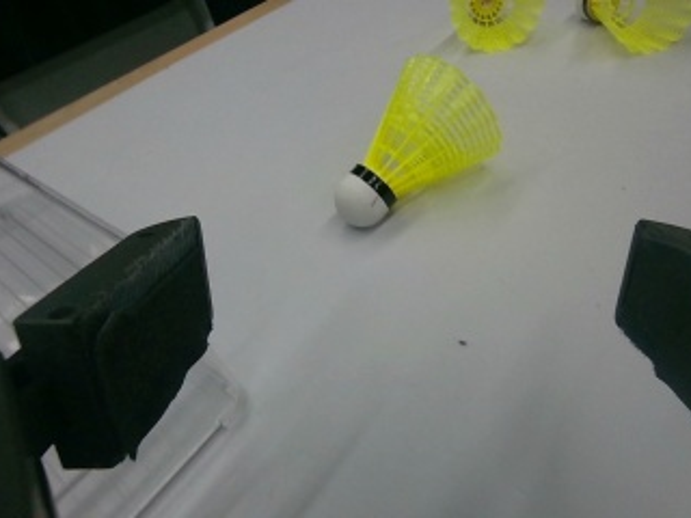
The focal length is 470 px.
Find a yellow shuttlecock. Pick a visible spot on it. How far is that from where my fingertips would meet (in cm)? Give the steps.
Where the fingertips would meet: at (424, 267), depth: about 11.2 cm
Yellow shuttlecock: at (495, 24), depth: about 34.3 cm
Ahead = object depth - fingertip depth = 34.3 - 11.2 = 23.1 cm
Right of the fingertips: about 7.3 cm
Down from the fingertips: about -17.5 cm
Straight-line distance = sqrt(ahead^2 + right^2 + down^2) = sqrt(23.1^2 + 7.3^2 + (-17.5)^2) = 29.9 cm
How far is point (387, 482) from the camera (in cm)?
14.8
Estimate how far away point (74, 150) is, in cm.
35.1
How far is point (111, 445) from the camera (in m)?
0.066
